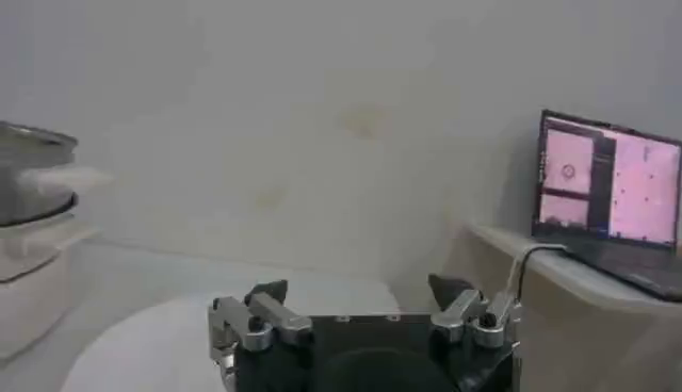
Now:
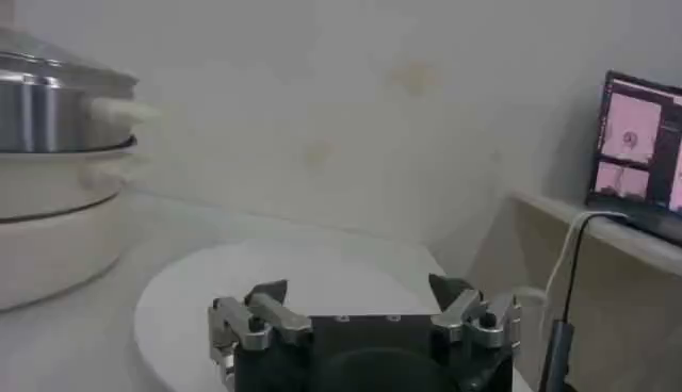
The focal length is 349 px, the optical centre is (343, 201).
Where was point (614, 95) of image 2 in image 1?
[550, 131]
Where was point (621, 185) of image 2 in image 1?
[564, 215]
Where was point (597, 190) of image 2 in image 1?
[541, 220]
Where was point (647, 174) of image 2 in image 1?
[586, 203]
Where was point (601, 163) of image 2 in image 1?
[544, 194]
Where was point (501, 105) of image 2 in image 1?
[448, 143]
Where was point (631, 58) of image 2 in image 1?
[563, 96]
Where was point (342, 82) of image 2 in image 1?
[294, 127]
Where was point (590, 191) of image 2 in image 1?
[536, 221]
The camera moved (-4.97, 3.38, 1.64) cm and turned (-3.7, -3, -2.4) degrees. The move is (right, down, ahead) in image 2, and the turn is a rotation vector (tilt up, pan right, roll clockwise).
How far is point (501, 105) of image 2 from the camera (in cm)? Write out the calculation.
Same point in image 1: (448, 143)
Lens distortion: small
With the camera's turn undone = (448, 143) rotated by (3.7, 3, 2.4) degrees = (473, 123)
Shift in x = 473 - 501 = -28 px
Pixels from centre = 473 - 343 = 130 px
Depth = (focal length * move right - pixels from centre * move ahead) / shift = (349 * (-4.97) - 130 * 1.64) / (-28) = (-1734.53 - 213.2) / (-28) = -1947.73 / (-28) = 69.6 cm
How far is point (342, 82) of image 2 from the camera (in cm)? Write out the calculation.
Same point in image 1: (294, 127)
Lens distortion: small
With the camera's turn undone = (294, 127) rotated by (3.7, 3, 2.4) degrees = (316, 102)
Shift in x = 316 - 342 = -26 px
Pixels from centre = 316 - 343 = -27 px
Depth = (focal length * move right - pixels from centre * move ahead) / shift = (349 * (-4.97) - (-27) * 1.64) / (-26) = (-1734.53 - (-44.28)) / (-26) = -1690.25 / (-26) = 65.0 cm
